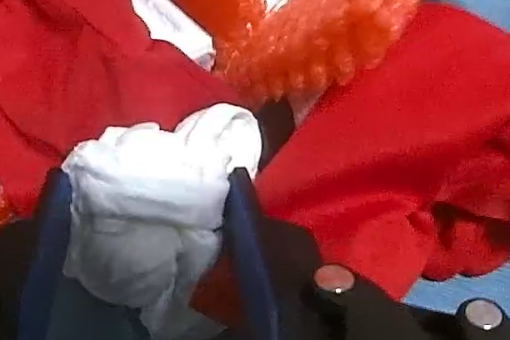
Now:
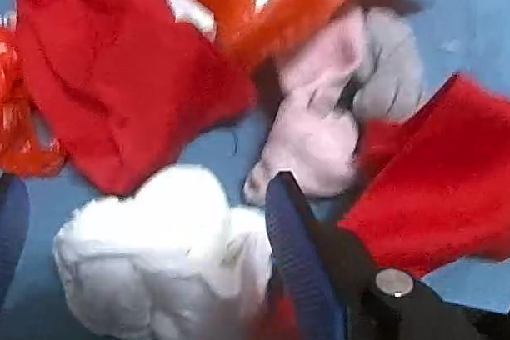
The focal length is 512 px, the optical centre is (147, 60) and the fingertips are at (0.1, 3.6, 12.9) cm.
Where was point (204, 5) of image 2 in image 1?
[195, 21]
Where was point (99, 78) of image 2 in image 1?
[50, 120]
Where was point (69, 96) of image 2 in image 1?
[13, 136]
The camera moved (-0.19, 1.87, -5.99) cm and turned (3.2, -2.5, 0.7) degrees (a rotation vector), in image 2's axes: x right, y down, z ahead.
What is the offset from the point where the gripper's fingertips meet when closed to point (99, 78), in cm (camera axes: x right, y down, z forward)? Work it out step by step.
Match in image 1: (50, 120)
Lens distortion: small
Without the rotation = (50, 120) rotated by (-3.2, 2.5, -0.7) degrees = (73, 150)
Shift in y = 150 - 78 = 72 px
Pixels from centre = 150 - 60 = 90 px
Depth = (focal length * move down - pixels from centre * move ahead) / shift = (512 * 1.87 - 90 * (-5.99)) / 72 = (957.44 - (-539.1)) / 72 = 1496.54 / 72 = 20.8 cm
Right of the camera = (x - centre x) * depth / focal length = (99 - 147) * 20.8 / 512 = -2.0 cm
Down from the camera = (y - centre y) * depth / focal length = (78 - 60) * 20.8 / 512 = 0.7 cm
From the fingertips = (right, down, depth) - fingertips = (-2.0, 0.7, 20.8) - (0.1, 3.6, 12.9) = (-2.1, -2.9, 7.9) cm
If I closed now, would that point be between the fingertips? no
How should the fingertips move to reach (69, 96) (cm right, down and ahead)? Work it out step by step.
Match in image 1: (13, 136)
Lens distortion: small
Without the rotation = (13, 136) rotated by (-3.2, 2.5, -0.7) degrees = (37, 166)
Shift in y = 166 - 96 = 70 px
Pixels from centre = 166 - 60 = 106 px
Depth = (focal length * move down - pixels from centre * move ahead) / shift = (512 * 1.87 - 106 * (-5.99)) / 70 = (957.44 - (-634.94)) / 70 = 1592.38 / 70 = 22.7 cm
Right of the camera = (x - centre x) * depth / focal length = (69 - 147) * 22.7 / 512 = -3.5 cm
Down from the camera = (y - centre y) * depth / focal length = (96 - 60) * 22.7 / 512 = 1.6 cm
From the fingertips = (right, down, depth) - fingertips = (-3.5, 1.6, 22.7) - (0.1, 3.6, 12.9) = (-3.6, -2.0, 9.8) cm
If I closed now, would that point be between the fingertips? no
